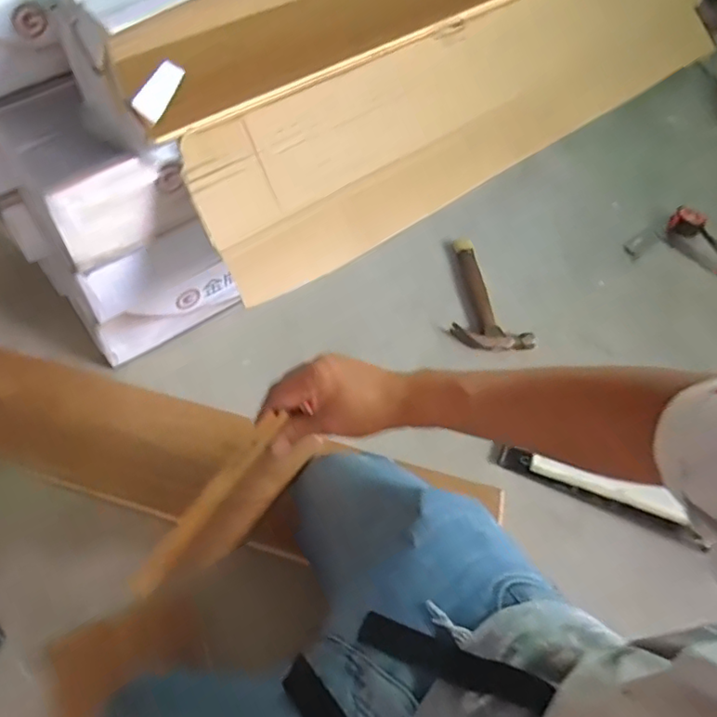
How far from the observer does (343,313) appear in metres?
1.066

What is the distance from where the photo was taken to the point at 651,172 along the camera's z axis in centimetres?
134.7

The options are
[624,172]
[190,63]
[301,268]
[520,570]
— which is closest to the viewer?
[520,570]

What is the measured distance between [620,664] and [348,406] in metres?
0.285

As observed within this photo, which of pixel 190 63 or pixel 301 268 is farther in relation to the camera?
pixel 190 63

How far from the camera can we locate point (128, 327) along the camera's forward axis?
95.0 centimetres

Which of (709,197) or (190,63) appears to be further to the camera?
(709,197)

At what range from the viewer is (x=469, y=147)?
3.319 feet

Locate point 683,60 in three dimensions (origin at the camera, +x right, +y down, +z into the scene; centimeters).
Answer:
(67.2, -63.1, 122.4)

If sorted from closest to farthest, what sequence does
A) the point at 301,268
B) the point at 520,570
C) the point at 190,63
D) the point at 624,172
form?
the point at 520,570
the point at 301,268
the point at 190,63
the point at 624,172

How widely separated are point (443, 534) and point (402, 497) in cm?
5.8

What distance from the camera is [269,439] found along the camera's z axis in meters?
0.514

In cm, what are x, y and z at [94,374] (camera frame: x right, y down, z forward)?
(-47.8, 2.8, 96.6)

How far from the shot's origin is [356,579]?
2.097 ft

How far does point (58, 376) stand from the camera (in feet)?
3.065

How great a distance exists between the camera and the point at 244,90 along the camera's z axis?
101.1 centimetres

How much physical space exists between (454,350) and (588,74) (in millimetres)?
630

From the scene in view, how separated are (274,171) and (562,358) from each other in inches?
26.38

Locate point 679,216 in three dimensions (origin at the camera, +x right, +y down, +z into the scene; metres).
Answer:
(0.689, -0.317, 1.303)

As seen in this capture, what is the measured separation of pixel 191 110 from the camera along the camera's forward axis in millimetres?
1005

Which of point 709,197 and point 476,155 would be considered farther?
point 709,197

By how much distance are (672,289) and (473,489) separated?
62.9 cm

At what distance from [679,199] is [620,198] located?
0.134 m
